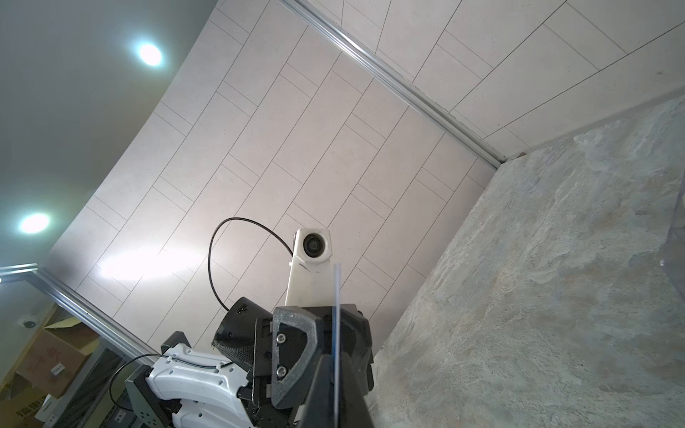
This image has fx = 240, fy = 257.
Measured in 3D, the distance from the point at (190,202) to the point at (101,92) is 29.7cm.
The depth of the point at (190,202) is 71.7cm.
Looking at the point at (501,296) and the point at (101,92), what sits nearer the lens is the point at (501,296).
The vector from the point at (324,207) to the point at (607,227) has a length of 56.5cm.
Of the point at (395,246) and the point at (607,227), nearest the camera position is the point at (607,227).
The distance between the lens and the point at (324,207) is 72.8cm.
Taking depth into account, the point at (501,296) and the point at (396,42) are 60.4cm apart.
